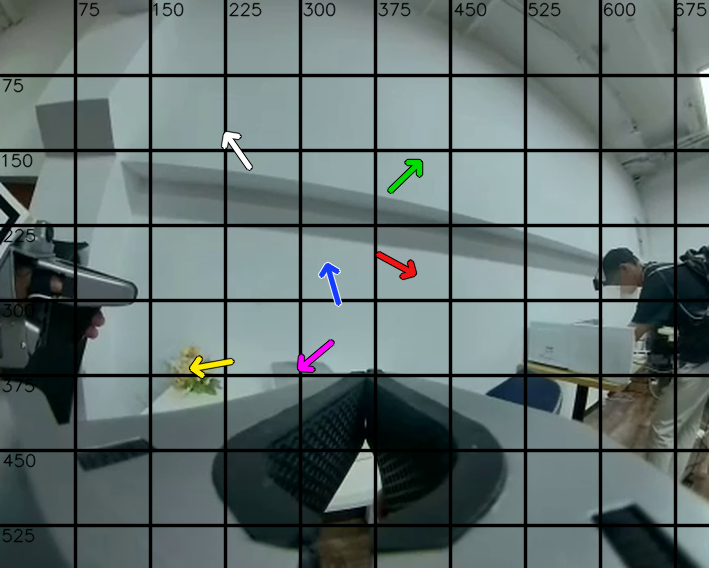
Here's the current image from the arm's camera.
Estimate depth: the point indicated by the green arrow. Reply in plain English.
Estimated at 90.9 centimeters.
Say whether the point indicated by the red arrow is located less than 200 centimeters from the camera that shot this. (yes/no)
Yes.
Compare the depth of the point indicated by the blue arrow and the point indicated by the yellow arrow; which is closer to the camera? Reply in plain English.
The point indicated by the yellow arrow, by the look of it.
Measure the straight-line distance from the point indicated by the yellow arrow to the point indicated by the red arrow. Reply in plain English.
Around 91.5 centimeters.
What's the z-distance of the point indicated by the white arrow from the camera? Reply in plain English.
Estimated at 69.9 centimeters.
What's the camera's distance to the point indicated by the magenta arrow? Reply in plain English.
Roughly 78.5 centimeters from the viewpoint.
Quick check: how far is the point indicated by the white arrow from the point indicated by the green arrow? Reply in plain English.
About 77.3 centimeters, straight-line.
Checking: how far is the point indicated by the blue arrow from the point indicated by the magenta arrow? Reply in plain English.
Straight line: 40.0 centimeters.
